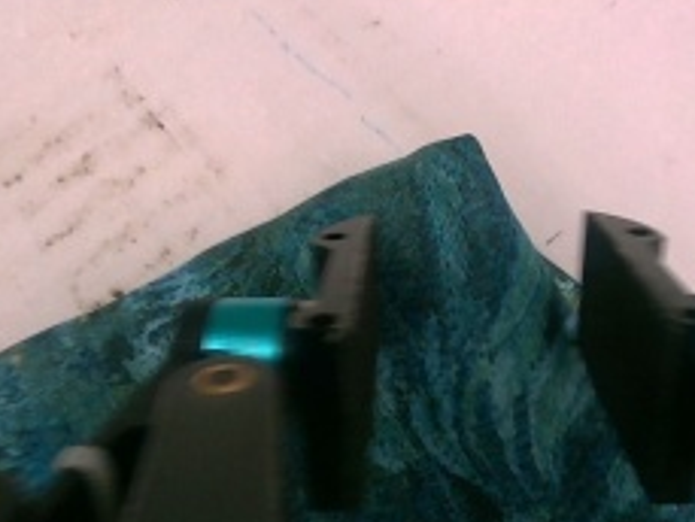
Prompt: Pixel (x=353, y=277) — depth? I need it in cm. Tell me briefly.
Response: Roughly 8.7 centimetres from the viewpoint.

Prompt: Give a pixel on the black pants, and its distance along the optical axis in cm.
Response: I can't see the black pants here.

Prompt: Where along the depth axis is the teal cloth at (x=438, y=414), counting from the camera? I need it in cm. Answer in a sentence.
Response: It's roughly 9.3 centimetres from the lens.

